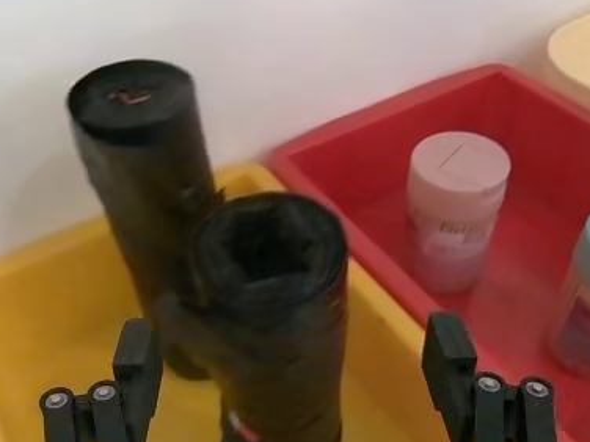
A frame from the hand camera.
The camera is separated from point (477, 11) by 405 mm.
Comparing point (40, 281) with point (341, 124), the object at greater depth is point (341, 124).
Measured from the camera, the farther of point (429, 123) and point (40, 215) is point (429, 123).
The distance between the lens and point (46, 358) is 327 mm.
Measured from the camera, point (2, 372) is 301 mm away.
